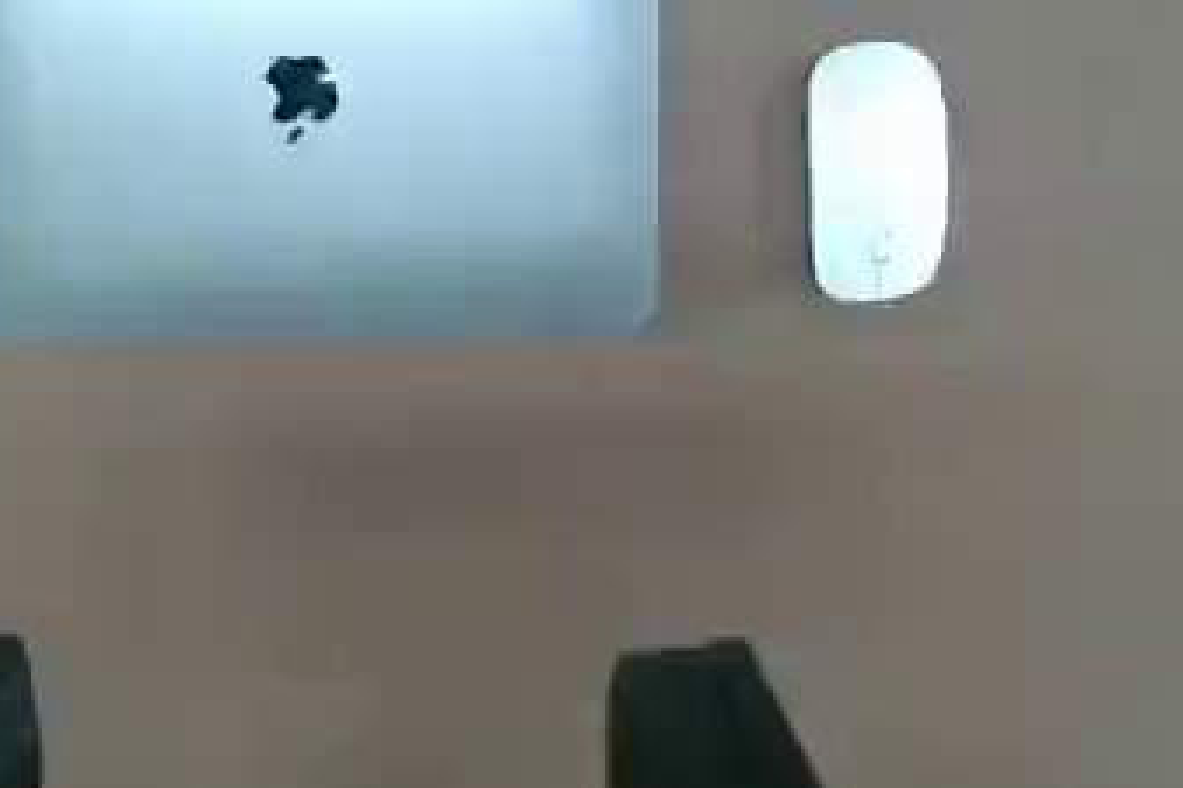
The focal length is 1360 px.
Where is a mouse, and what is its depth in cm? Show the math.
Position in the image: (880, 173)
Opposite edges: (876, 43), (876, 302)
Span in the image = 302 − 43 = 259 px
Physical span ≈ 11.2 cm
Depth = focal length × physical span ÷ span in the image = 1360 × 11.2 ÷ 259 = 58.8 cm
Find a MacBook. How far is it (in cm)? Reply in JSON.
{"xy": [295, 85], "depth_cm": 58.3}
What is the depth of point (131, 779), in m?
0.642
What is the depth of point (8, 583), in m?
0.626
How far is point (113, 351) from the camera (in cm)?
60.7
